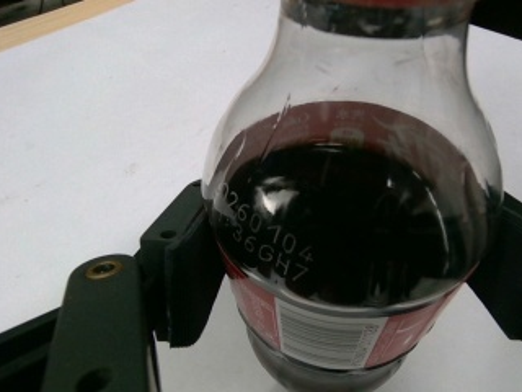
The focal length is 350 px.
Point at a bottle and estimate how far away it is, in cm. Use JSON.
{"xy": [353, 190], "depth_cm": 6.6}
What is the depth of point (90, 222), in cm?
21.4
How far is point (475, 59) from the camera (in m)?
0.361
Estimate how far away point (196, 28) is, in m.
0.369
